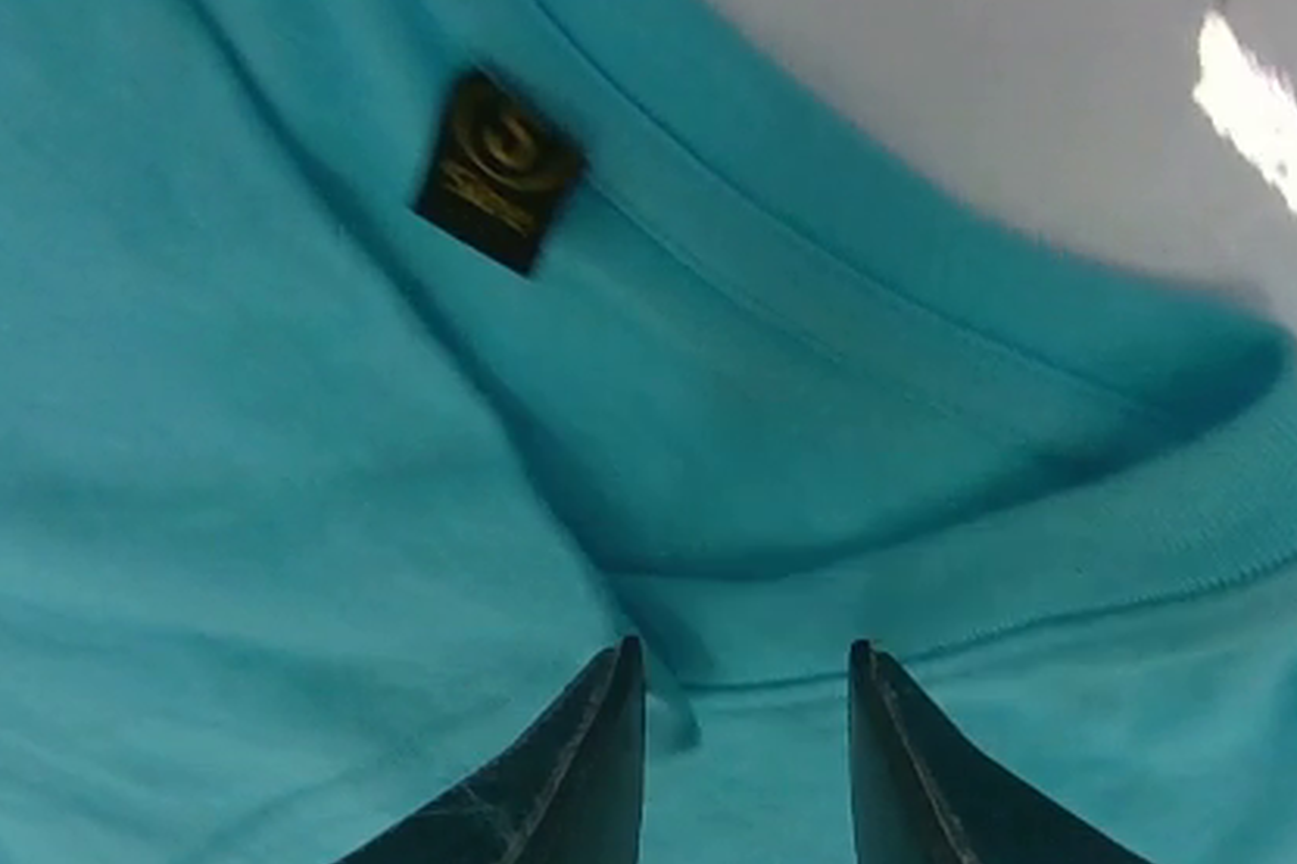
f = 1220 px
| farthest of the small black label and the t-shirt | t-shirt |
| true distance the t-shirt at <207, 503> to the small black label at <503, 173> (inches) | 2.7 |
| estimated width of the small black label (inches) | 0.6 |
